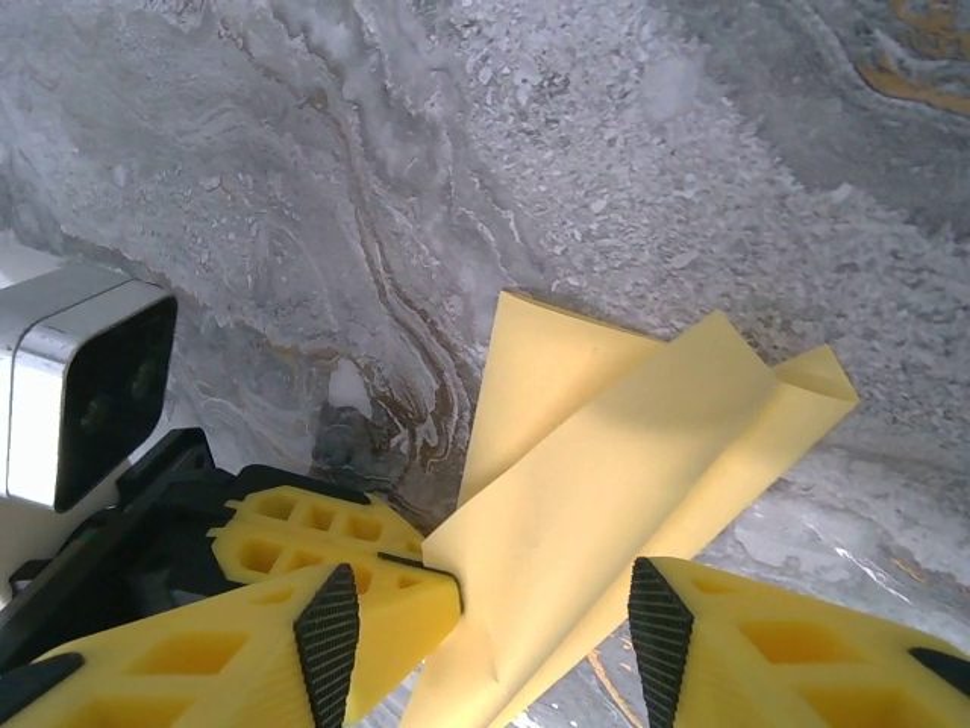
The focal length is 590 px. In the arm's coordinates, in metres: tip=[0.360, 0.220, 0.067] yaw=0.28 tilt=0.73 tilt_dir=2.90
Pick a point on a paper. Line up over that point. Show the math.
Paper: pixel (622, 446)
Where the gripper would land: (628, 503)
Gap right in the picture ≈ -0.001 m
Gap up in the picture ≈ 0.013 m
Picture right, in the arm's axes = (cos(yaw), sin(yaw)) = (cos(0.28), sin(0.28)) = (0.961, 0.276)
Picture up, in the arm's axes = (-sin(yaw), cos(yaw)) = (-0.276, 0.961)
Move = gap right · picture right + gap up · picture up = -0.001 · (0.961, 0.276) + 0.013 · (-0.276, 0.961) = (-0.005, 0.012) m
New position = tip + move = (0.360, 0.220) + (-0.005, 0.012) = (0.355, 0.232) m
Length of the move = √((-0.005)² + 0.012²) = 0.013 m
Lined up before moving (within 0.02 m)? 0.013 < 0.02, so yes
